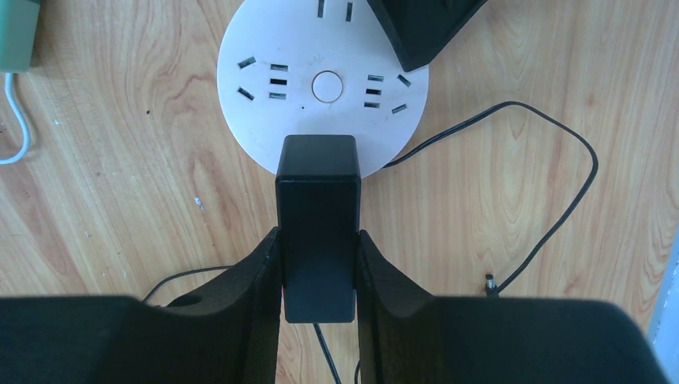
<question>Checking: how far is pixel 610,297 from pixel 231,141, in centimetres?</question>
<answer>33.0 centimetres</answer>
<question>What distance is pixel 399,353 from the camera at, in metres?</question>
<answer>0.047 metres</answer>
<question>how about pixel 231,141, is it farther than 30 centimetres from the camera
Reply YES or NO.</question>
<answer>NO</answer>
